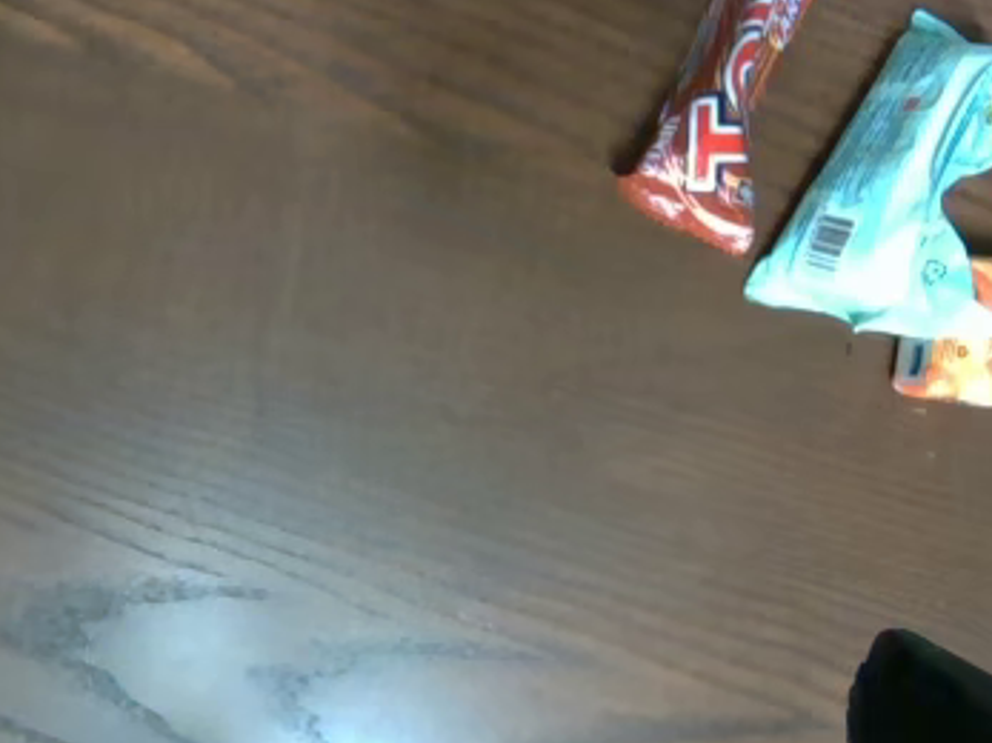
Query: Would you say the green packet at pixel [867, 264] is less than 10 cm from the gripper's fingertips?
Result: Nope
